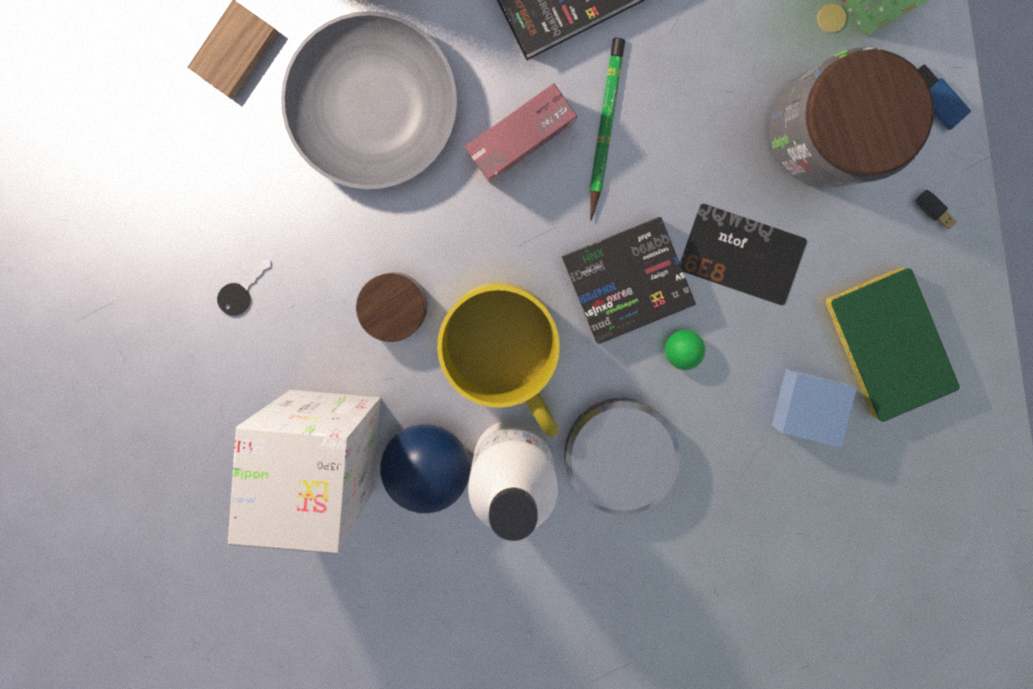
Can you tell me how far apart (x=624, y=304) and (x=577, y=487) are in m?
0.14

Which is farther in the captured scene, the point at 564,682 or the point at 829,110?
the point at 564,682

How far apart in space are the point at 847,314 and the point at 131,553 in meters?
0.57

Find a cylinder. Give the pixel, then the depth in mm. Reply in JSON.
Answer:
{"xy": [391, 306], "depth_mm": 1064}

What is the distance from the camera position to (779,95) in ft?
3.54

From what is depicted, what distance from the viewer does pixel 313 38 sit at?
1054mm

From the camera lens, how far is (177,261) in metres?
1.10

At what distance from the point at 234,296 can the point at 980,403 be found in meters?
0.57

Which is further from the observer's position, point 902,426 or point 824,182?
point 902,426

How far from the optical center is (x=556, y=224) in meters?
1.10

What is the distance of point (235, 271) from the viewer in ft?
3.61

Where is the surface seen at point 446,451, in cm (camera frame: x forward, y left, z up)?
(105.3, 5.1, -7.7)

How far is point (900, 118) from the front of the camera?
0.95m

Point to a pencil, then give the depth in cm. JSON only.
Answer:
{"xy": [606, 122], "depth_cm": 108.4}

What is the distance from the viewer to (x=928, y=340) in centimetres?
108.0

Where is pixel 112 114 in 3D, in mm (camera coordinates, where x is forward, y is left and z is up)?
(1091, 303, 172)

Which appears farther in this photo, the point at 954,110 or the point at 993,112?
the point at 993,112

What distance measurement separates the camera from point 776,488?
111.4 centimetres

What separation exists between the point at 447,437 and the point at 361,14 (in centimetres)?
31.3
